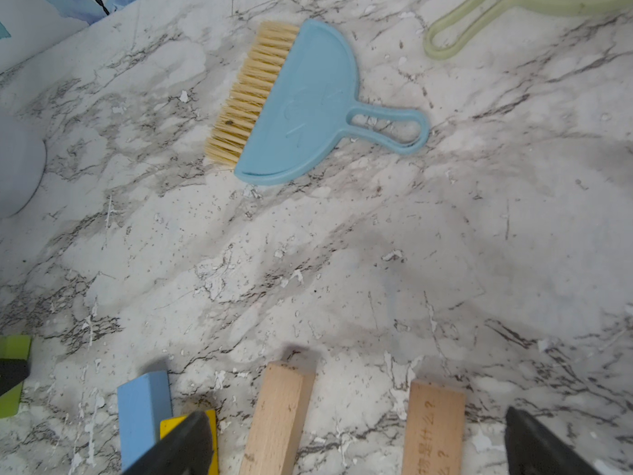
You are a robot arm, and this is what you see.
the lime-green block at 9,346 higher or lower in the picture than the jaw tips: higher
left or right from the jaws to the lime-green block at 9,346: left
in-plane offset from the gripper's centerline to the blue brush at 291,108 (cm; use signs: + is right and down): (-4.3, -7.9)
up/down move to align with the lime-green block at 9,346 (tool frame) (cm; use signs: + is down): 8.7
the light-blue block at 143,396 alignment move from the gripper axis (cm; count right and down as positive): (-13.1, 7.1)
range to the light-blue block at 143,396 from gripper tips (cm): 16.5
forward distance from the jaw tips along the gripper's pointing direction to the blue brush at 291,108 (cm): 17.3
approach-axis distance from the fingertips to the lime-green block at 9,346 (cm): 12.9
